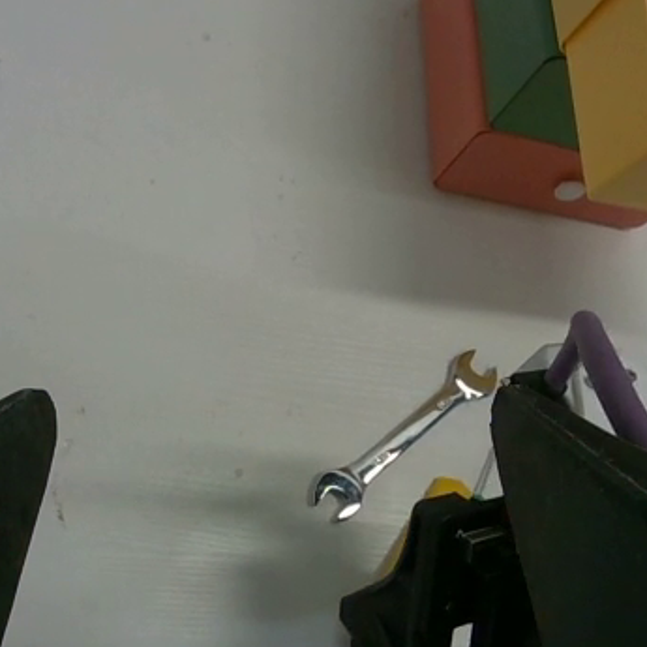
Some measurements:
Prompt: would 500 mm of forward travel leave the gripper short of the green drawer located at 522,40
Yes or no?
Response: no

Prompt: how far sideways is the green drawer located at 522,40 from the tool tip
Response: 0.138 m to the right

